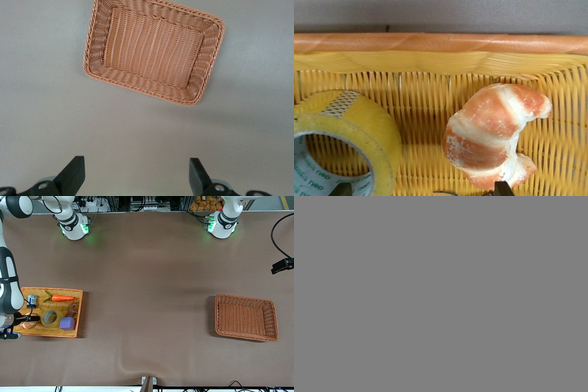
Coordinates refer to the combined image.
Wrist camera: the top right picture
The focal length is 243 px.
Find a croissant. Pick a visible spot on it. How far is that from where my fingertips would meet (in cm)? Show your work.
Where the fingertips would meet: at (423, 185), depth ≈ 16.4 cm
Croissant: at (492, 135), depth ≈ 17.9 cm
Forward = object depth - fingertip depth = 17.9 - 16.4 = 1.5 cm
Right of the fingertips ≈ 4.9 cm
Down from the fingertips ≈ -3.2 cm
Distance = sqrt(forward^2 + right^2 + down^2) = sqrt(1.5^2 + 4.9^2 + (-3.2)^2) = 6.0 cm
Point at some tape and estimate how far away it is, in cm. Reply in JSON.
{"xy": [323, 156], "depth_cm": 24.3}
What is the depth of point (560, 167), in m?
0.21
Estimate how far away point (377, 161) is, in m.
0.18
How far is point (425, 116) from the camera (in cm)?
22.5
